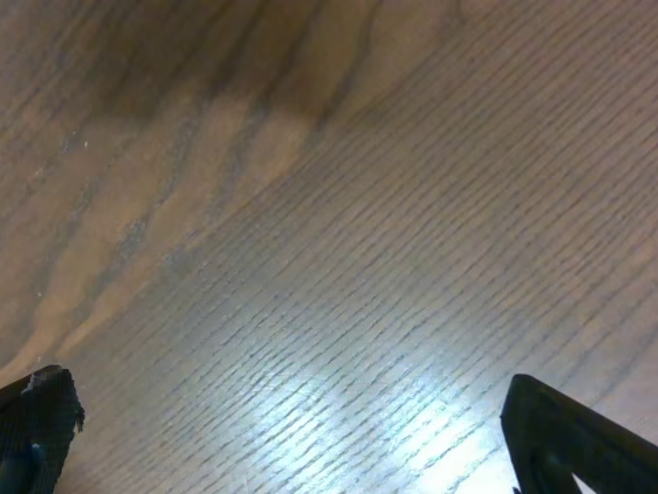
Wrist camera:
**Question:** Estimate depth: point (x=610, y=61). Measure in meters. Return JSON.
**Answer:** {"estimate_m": 0.181}

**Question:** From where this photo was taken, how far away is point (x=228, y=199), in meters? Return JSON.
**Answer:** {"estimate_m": 0.181}

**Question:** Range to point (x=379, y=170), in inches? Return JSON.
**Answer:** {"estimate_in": 7.2}

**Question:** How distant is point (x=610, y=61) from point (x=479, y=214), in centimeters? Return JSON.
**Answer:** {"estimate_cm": 7.5}

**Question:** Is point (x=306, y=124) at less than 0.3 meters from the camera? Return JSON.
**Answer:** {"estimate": true}

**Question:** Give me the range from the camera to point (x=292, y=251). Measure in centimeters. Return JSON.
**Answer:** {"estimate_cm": 18.7}

